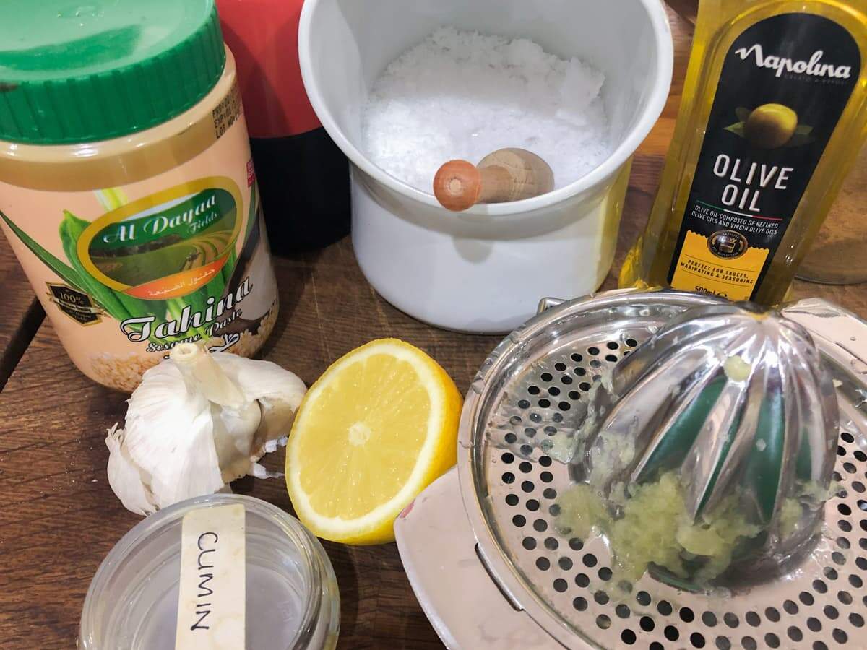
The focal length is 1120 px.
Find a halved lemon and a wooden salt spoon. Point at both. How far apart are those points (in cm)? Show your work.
Halved lemon: pixel (371, 441), depth ≈ 33.6 cm
Wooden salt spoon: pixel (493, 179), depth ≈ 33.3 cm
Difference in the image plane ≈ 8.6 cm
Depth difference = 33.6 − 33.3 = 0.3 cm
Straight-line distance = √(difference in the image plane² + depth difference²) = √(8.6² + 0.3²) = 8.6 cm
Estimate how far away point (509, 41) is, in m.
0.415
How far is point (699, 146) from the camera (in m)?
0.351
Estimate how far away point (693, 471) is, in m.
0.296
